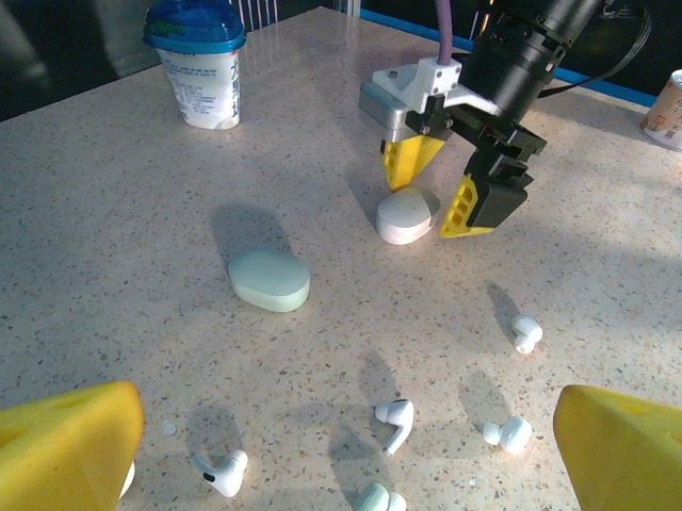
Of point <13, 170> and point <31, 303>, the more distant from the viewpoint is point <13, 170>.
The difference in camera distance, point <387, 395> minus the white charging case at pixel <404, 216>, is -8 cm.
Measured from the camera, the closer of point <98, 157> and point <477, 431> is point <477, 431>.
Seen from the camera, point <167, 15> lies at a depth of 40 cm.
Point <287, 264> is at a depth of 30 cm.
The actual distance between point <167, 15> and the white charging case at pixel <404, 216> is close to 30 cm.
